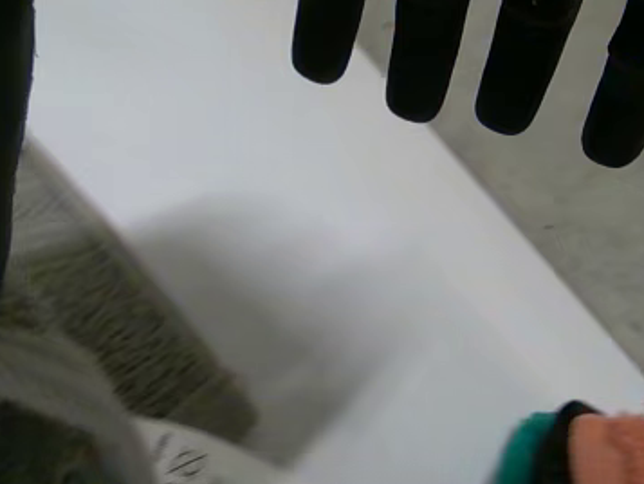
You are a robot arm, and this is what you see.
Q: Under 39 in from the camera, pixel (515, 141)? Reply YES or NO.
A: YES.
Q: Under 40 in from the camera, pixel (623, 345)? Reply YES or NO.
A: YES.
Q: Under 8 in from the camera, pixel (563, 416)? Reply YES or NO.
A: NO.
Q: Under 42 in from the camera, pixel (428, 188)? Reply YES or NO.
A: YES.
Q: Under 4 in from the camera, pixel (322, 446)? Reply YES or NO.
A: NO.
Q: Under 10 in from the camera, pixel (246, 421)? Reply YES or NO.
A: YES.
